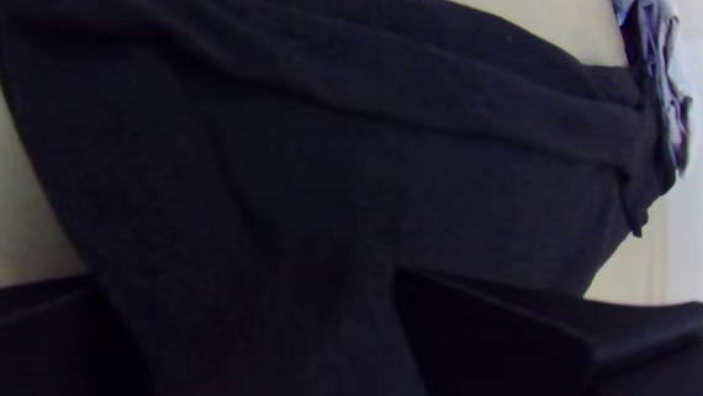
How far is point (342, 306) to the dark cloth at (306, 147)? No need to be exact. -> 5 cm
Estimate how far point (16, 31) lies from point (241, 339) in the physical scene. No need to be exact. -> 10 cm
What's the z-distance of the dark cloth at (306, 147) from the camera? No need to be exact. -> 13 cm
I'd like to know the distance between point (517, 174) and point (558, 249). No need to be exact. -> 7 cm
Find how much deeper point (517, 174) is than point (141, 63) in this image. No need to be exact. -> 11 cm
